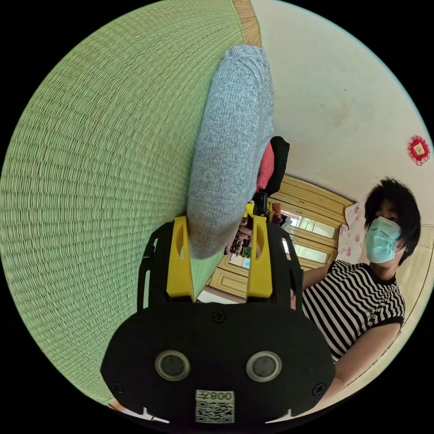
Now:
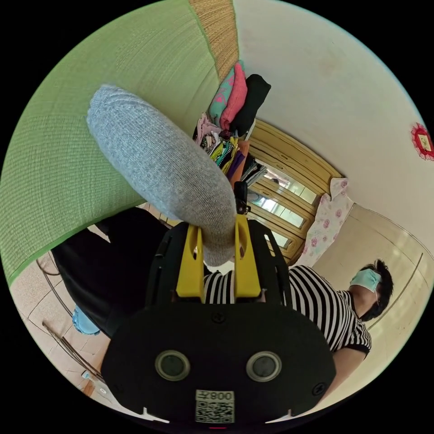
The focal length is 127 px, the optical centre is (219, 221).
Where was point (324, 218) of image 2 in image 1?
[346, 247]
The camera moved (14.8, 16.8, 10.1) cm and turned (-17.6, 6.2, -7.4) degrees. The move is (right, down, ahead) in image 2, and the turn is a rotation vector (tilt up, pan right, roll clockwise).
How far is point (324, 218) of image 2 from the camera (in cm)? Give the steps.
In image 1: (346, 247)
Lens distortion: too large to triangulate
Estimated depth ≈ 115.1 cm
